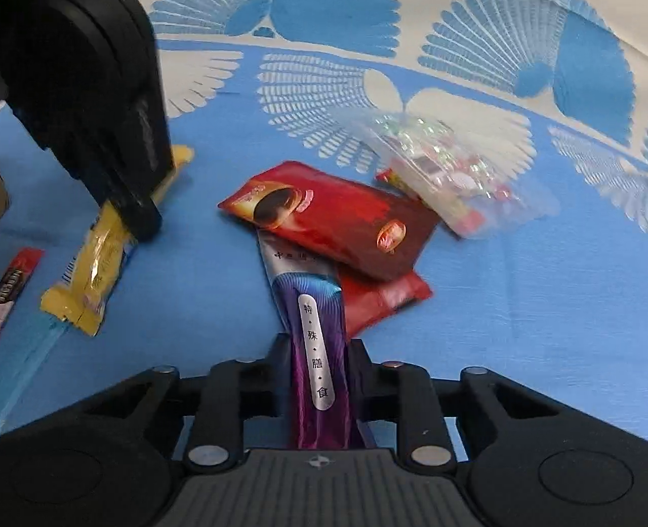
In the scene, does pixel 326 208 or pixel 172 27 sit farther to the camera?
pixel 172 27

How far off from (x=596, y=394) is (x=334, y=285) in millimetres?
152

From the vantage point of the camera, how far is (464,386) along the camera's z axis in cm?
8.7

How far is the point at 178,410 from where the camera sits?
83 millimetres

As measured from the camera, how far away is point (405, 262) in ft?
0.628

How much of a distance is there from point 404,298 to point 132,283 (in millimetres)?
142

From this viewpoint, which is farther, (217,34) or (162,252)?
(217,34)

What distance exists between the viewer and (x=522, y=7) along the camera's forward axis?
28.7 centimetres

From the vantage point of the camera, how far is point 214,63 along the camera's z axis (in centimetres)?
33.3

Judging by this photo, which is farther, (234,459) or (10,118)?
(10,118)

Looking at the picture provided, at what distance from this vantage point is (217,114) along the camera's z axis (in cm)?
29.8

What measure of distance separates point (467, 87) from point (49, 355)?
1.325ft

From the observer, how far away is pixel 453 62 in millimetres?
327

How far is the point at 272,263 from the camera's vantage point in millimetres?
191

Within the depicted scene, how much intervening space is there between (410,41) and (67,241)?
0.347 metres

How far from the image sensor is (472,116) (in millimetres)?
318

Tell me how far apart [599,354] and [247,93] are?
0.339 m

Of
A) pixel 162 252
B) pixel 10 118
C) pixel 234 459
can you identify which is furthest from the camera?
pixel 10 118

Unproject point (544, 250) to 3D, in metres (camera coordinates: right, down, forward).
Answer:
(0.145, -0.008, 0.218)

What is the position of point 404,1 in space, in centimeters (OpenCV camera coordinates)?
(8.1, -26.0, 30.6)

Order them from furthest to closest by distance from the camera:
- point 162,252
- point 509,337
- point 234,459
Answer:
point 162,252 > point 509,337 > point 234,459

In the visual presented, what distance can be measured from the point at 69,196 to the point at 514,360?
303mm

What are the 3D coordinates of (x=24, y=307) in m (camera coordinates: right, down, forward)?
(-0.171, 0.026, 0.165)
